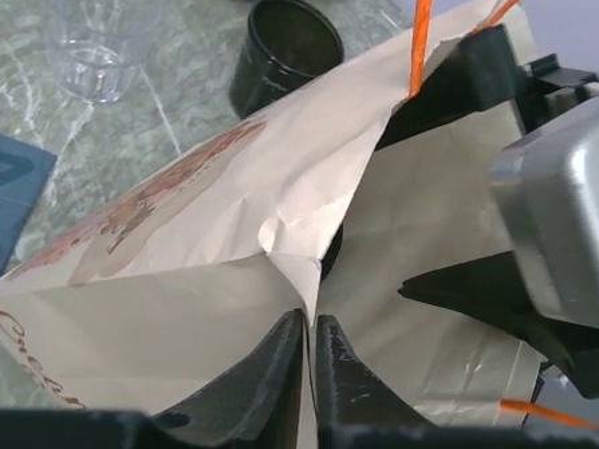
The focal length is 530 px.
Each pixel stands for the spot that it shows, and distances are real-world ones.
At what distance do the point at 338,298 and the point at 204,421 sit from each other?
28.5 cm

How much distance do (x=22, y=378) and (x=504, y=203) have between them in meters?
0.344

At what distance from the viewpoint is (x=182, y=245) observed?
0.523ft

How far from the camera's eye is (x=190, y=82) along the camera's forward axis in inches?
20.26

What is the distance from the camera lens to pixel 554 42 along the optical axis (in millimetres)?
673

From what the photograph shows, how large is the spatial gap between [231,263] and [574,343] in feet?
0.384

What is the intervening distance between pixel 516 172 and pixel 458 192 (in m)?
0.213

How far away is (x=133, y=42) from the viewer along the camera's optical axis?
0.498 metres

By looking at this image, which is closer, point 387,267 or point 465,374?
point 465,374

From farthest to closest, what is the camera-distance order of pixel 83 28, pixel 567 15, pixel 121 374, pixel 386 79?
pixel 567 15 → pixel 83 28 → pixel 121 374 → pixel 386 79

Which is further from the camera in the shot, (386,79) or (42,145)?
(42,145)

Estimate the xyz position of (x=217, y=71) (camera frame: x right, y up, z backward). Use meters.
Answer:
(-0.080, 0.150, -0.536)

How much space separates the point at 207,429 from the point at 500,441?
0.048m

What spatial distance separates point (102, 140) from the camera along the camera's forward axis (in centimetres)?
44.8

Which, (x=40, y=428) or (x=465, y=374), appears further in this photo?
(x=465, y=374)

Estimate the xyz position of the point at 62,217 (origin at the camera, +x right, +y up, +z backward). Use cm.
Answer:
(-17.8, 0.4, -40.4)

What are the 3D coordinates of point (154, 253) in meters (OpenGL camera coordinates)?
(-0.045, -0.009, -0.168)

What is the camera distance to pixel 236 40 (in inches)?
22.29

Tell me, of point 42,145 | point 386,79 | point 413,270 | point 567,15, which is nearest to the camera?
point 386,79

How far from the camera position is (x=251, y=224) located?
0.471ft

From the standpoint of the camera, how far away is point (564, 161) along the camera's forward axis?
92 mm

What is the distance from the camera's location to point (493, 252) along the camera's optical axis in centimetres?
29.4

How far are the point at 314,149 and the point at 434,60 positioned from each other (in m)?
0.060
